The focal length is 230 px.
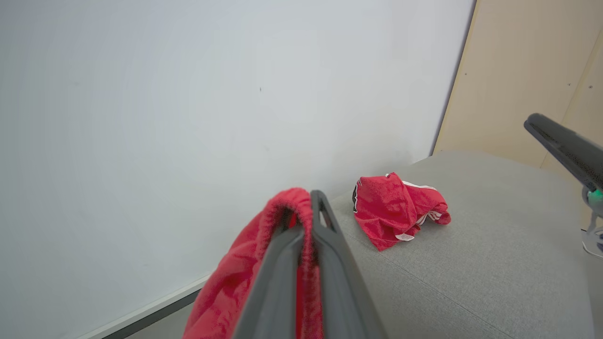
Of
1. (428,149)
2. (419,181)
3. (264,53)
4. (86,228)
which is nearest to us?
(86,228)

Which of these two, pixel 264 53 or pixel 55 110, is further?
pixel 264 53

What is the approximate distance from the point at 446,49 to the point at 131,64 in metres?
1.464

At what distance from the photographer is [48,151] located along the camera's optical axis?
0.367 m

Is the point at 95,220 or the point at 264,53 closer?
the point at 95,220

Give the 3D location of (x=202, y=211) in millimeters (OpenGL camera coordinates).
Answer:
(-264, -88, -603)

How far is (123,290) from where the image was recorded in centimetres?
52.7

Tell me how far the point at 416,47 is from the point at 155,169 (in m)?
1.146

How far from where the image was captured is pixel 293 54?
0.628 metres

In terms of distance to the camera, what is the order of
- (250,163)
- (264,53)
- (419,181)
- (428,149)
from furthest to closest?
(428,149) → (419,181) → (250,163) → (264,53)

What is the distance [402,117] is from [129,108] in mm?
1119

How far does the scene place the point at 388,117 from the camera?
1.075 m

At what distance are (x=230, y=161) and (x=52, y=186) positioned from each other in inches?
13.54

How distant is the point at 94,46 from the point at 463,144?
1.598 meters

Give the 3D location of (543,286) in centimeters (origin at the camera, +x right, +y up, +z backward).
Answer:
(42.3, -19.1, -38.0)

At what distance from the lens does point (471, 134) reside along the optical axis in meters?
1.276

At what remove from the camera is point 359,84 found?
0.852 m

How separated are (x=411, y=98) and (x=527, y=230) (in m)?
0.832

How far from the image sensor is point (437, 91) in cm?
135.1

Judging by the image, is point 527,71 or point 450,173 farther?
point 527,71

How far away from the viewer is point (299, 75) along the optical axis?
0.666 meters

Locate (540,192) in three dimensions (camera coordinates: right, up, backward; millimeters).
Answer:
(736, -44, -682)

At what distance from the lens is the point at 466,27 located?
4.366ft
